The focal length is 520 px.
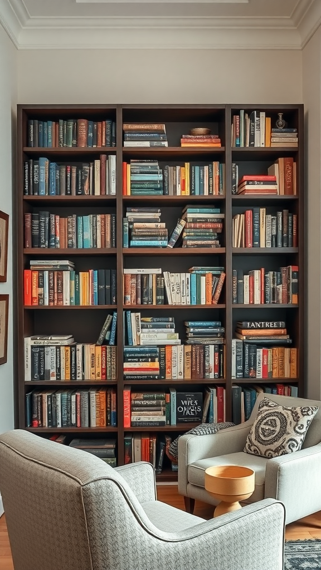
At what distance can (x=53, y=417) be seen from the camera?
3459mm

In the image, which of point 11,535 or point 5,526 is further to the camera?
point 5,526

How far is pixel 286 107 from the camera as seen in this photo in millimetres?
3479

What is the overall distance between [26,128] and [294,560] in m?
2.98

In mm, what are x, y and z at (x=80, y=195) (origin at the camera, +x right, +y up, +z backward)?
(-528, 590, -3451)

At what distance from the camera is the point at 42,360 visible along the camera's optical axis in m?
3.46

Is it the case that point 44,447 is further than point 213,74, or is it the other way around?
point 213,74

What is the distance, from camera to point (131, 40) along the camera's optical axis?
3.67 meters

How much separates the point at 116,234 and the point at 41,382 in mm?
1093

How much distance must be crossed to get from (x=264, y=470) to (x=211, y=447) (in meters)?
0.38

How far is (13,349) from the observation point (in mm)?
3469

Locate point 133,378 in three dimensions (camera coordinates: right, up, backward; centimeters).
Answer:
(-18, -62, -347)

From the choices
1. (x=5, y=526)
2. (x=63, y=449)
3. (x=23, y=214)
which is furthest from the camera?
(x=23, y=214)

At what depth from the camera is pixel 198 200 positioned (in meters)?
3.54

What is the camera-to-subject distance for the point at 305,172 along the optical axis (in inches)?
140

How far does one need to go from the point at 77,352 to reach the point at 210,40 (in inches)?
93.0

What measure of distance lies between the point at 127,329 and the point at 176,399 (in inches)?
22.7

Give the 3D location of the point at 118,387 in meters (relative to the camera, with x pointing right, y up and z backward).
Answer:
(-0.27, -0.67, -3.45)

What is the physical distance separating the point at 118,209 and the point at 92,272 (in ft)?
1.50

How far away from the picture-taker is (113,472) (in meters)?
1.36

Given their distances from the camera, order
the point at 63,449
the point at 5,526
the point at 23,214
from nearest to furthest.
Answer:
the point at 63,449
the point at 5,526
the point at 23,214

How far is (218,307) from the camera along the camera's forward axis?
346cm

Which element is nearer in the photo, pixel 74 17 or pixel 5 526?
pixel 5 526
